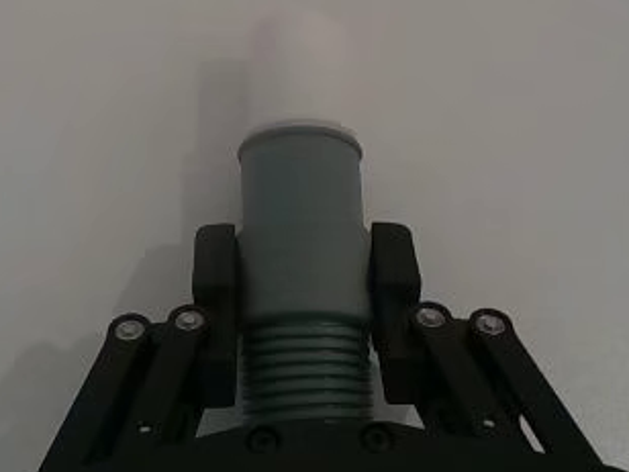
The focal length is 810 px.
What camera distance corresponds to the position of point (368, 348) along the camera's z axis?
0.150 m

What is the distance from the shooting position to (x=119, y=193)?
18.2 cm

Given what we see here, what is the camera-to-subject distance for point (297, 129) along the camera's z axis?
162 mm

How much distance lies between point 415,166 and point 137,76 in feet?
0.232

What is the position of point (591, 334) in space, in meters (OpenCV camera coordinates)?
(0.057, 0.020, 0.171)

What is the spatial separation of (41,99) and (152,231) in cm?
4.3

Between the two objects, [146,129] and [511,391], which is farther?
[146,129]

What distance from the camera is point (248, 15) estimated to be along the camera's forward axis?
0.201 metres

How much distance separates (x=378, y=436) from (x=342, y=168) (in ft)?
0.196

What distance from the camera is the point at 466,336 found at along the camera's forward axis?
0.149m

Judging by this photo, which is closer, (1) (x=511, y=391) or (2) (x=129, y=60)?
(1) (x=511, y=391)

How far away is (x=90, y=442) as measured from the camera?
0.124m

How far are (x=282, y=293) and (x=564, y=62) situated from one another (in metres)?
0.097

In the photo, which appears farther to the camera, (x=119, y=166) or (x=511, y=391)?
(x=119, y=166)

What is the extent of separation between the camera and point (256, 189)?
0.160m

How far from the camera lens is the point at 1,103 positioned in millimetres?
185

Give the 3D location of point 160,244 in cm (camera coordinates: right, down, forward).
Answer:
(-3.5, 0.2, 18.0)
